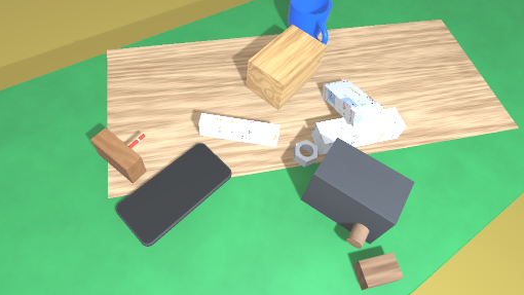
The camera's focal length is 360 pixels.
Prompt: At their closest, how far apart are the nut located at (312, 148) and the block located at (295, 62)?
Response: roughly 7 cm

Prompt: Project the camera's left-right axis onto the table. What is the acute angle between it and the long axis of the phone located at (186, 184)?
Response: roughly 46 deg

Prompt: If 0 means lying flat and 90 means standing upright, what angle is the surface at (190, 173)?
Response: roughly 0 deg

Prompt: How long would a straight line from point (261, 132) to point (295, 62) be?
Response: roughly 13 cm

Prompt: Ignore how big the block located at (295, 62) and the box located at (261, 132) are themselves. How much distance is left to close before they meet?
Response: roughly 5 cm

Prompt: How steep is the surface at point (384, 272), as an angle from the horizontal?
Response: roughly 0 deg

